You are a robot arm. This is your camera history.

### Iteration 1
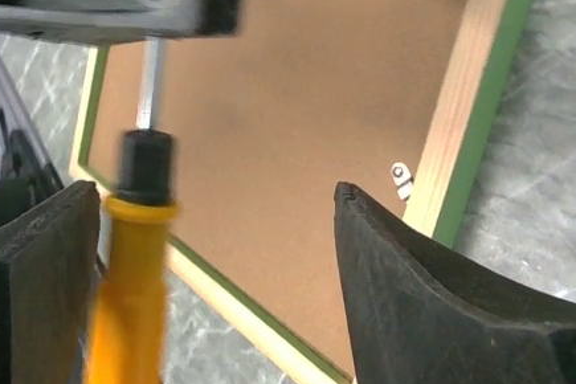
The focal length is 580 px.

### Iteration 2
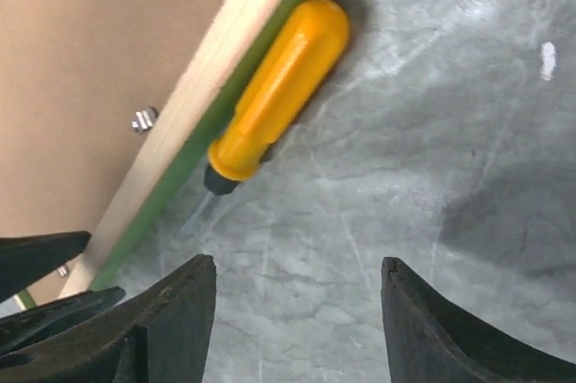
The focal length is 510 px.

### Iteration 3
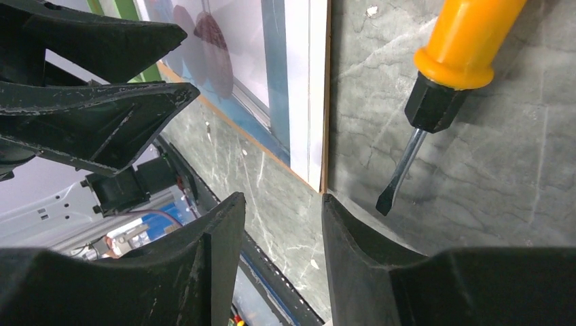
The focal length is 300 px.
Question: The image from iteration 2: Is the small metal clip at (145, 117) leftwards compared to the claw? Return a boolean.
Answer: True

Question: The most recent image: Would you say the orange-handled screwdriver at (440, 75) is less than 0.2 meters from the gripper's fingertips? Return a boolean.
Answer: True

